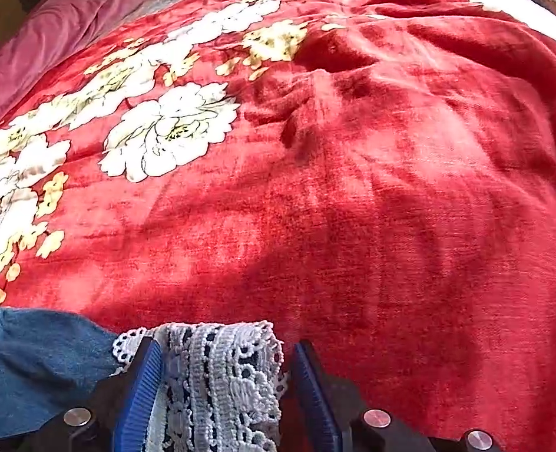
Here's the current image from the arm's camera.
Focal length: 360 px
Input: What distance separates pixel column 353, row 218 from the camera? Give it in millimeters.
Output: 139 mm
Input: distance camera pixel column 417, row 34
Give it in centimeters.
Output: 19.3 cm
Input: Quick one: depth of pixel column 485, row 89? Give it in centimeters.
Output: 15.6 cm
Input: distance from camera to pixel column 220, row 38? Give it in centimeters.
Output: 33.0 cm
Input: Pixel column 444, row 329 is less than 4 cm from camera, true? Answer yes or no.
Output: no
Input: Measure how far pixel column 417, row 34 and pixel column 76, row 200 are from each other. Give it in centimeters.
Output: 25.4 cm
